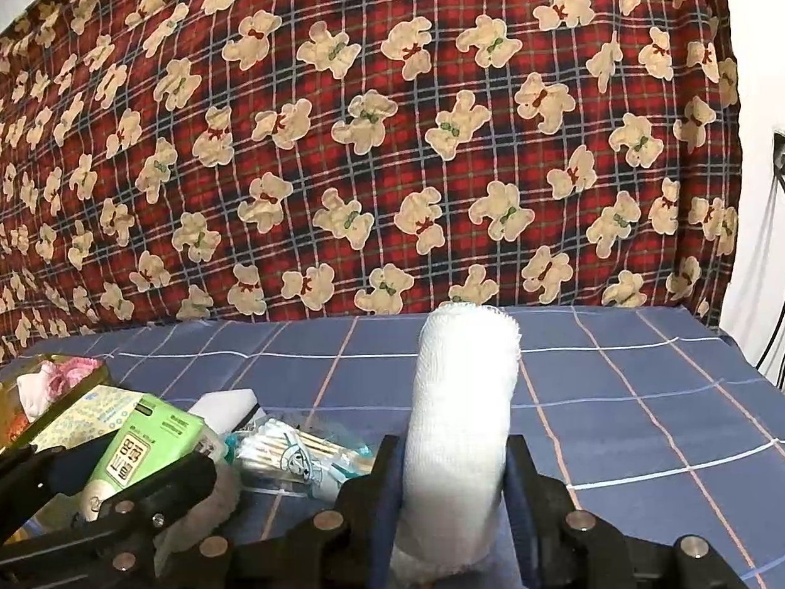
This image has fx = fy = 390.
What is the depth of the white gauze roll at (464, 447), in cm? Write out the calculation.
Physical size ~ 2.9 cm
Opposite edges: (407, 440), (505, 452)
Size in pixels = sqrt((505 - 407)**2 + (452 - 440)**2) = 99 px
Depth = focal length * physical size / size in pixels = 390 * 2.9 / 99 = 11.4 cm
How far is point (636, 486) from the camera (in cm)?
21.1
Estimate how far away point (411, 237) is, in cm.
44.5
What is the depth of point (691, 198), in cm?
40.7
